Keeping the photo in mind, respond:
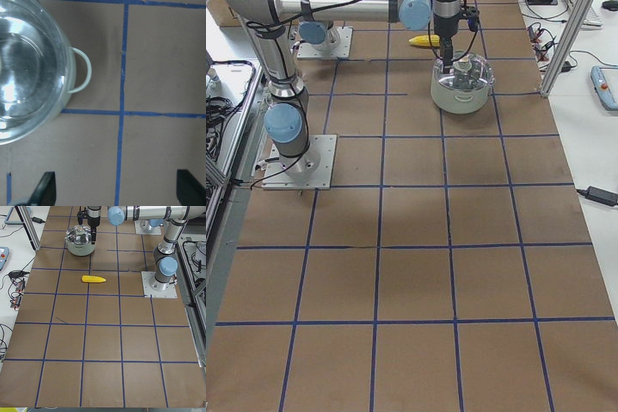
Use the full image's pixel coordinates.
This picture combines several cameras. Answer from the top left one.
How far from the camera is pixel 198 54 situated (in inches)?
17.41

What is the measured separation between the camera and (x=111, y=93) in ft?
1.442

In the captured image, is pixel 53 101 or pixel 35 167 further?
pixel 35 167

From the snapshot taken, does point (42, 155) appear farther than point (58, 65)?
Yes

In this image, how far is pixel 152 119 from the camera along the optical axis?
0.450 m

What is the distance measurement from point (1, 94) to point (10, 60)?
0.067m

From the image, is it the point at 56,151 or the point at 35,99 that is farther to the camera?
the point at 56,151

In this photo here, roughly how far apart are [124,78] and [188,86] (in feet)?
0.468

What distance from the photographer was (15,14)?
0.347 meters

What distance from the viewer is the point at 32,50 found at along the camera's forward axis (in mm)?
387

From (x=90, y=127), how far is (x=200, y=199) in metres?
0.343

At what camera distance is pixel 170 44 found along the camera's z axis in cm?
43.7

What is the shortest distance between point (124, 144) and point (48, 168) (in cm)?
18.0

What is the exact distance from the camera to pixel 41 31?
0.362 m

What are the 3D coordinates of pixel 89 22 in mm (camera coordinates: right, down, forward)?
(-29, -171, 423)

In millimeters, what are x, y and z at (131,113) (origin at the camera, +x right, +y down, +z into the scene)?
(64, 22, 445)

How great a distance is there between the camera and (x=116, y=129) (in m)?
0.447
